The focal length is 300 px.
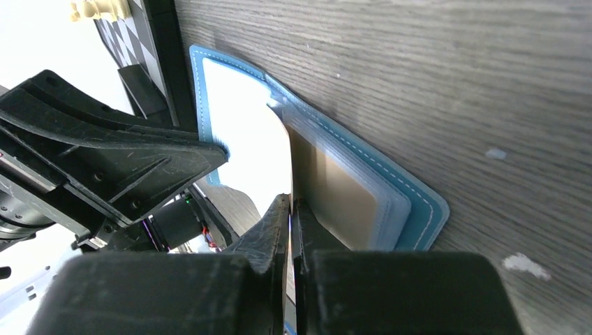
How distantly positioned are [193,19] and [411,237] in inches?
7.16

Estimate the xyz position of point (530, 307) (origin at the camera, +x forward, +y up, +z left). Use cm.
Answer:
(8.3, -3.9, -6.5)

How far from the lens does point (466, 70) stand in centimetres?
7.1

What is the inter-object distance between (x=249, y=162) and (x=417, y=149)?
4.81 inches

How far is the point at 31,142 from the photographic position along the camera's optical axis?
165 mm

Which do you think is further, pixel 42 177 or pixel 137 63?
pixel 137 63

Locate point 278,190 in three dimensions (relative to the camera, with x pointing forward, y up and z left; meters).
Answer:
(0.181, -0.013, 0.012)

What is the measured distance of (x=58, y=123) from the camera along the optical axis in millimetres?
169

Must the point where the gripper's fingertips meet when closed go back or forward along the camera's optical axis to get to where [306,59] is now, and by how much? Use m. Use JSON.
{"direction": "back", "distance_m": 0.032}

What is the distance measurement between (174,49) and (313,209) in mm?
162

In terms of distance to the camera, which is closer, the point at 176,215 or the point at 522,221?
the point at 522,221

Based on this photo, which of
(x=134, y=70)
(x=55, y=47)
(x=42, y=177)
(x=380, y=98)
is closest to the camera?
(x=380, y=98)

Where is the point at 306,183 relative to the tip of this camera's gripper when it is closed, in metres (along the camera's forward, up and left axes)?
(0.004, 0.009, -0.008)

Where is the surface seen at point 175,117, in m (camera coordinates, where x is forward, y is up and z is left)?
(0.260, 0.044, 0.106)

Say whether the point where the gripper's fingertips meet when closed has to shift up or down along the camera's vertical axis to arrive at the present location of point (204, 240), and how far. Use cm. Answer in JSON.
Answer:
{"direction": "down", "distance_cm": 9.5}

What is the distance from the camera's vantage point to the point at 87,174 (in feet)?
0.61

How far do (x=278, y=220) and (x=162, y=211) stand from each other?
0.37m

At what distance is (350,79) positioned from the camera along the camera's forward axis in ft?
0.34

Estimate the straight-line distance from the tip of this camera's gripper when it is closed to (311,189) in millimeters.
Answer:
12

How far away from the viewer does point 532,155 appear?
2.64 inches

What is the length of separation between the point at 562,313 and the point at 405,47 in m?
0.08

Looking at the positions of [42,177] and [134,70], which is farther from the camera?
[134,70]

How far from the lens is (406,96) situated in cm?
8.8

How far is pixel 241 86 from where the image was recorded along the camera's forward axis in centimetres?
16.3

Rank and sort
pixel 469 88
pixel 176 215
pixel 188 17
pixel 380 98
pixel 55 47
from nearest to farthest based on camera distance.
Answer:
1. pixel 469 88
2. pixel 380 98
3. pixel 188 17
4. pixel 176 215
5. pixel 55 47

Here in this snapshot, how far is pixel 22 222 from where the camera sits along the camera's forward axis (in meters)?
0.20

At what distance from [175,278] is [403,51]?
0.08 metres
